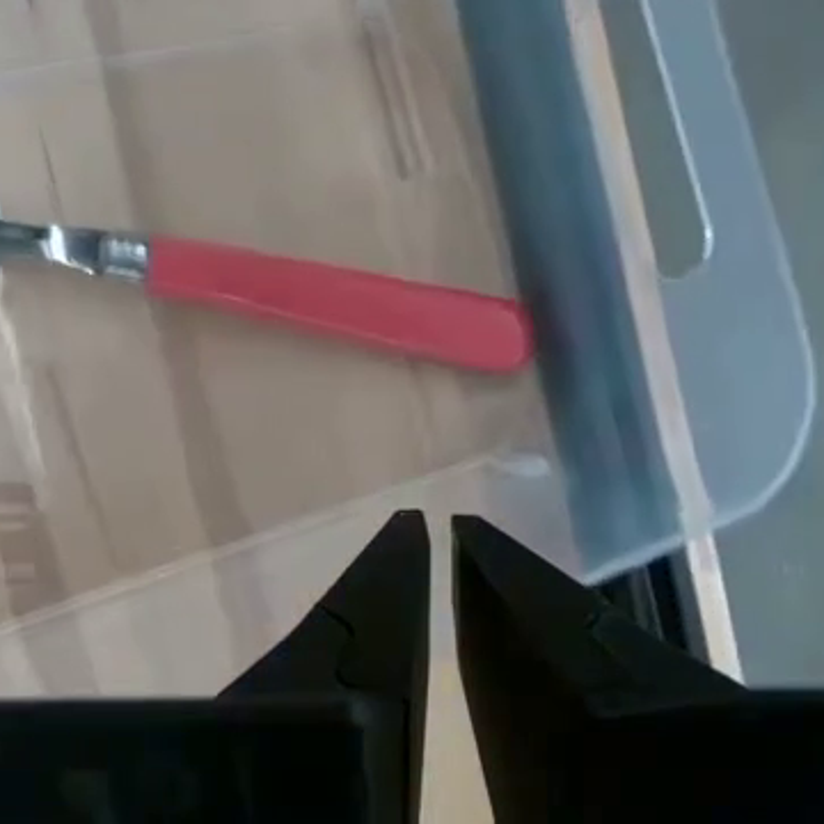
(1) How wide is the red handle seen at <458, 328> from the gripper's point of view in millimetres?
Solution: 17
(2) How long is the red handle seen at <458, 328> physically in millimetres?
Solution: 97
